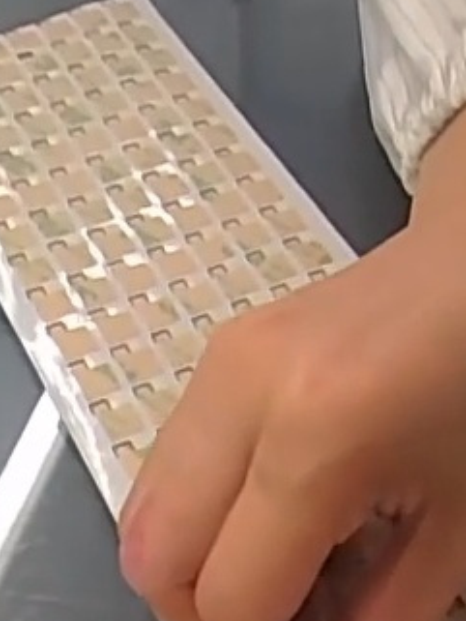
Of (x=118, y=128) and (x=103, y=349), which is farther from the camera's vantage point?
(x=118, y=128)

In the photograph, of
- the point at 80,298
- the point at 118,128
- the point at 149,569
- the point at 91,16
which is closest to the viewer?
the point at 149,569

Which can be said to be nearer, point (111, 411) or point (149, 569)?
point (149, 569)

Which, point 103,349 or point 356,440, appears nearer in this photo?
point 356,440

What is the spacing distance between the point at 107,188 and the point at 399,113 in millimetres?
89

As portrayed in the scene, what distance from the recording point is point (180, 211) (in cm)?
32.5

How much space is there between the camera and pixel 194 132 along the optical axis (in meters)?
0.347

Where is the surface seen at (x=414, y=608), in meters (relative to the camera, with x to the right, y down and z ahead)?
(0.035, 0.057, 0.207)

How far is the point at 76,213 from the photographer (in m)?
0.323

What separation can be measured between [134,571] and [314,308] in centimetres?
6.0

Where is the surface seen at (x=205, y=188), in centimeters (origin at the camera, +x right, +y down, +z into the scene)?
(-0.8, -3.6, 33.2)

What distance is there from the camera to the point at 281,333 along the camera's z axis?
197 millimetres

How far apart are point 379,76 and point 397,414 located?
152mm

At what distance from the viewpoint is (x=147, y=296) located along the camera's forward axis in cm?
30.3

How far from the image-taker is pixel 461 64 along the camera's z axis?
27.0 centimetres

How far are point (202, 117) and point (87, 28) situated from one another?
0.061 meters

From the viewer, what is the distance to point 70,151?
344mm

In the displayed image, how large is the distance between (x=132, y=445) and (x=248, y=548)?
8.5 centimetres

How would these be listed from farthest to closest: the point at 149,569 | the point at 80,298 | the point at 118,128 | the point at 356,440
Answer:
1. the point at 118,128
2. the point at 80,298
3. the point at 149,569
4. the point at 356,440

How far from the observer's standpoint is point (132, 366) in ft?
0.936

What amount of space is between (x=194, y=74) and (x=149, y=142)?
3.6 cm

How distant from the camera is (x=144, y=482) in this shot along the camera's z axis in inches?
8.30

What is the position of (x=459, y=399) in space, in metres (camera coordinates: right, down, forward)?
(0.039, 0.015, 0.189)
